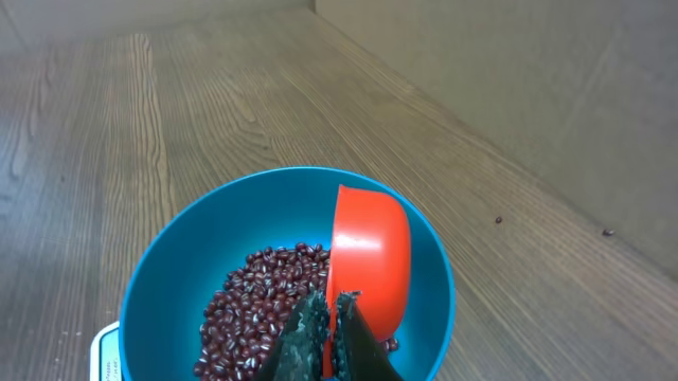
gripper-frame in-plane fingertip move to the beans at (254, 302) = left 5.3 centimetres, down 8.6 centimetres
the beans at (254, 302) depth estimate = 22.0 centimetres
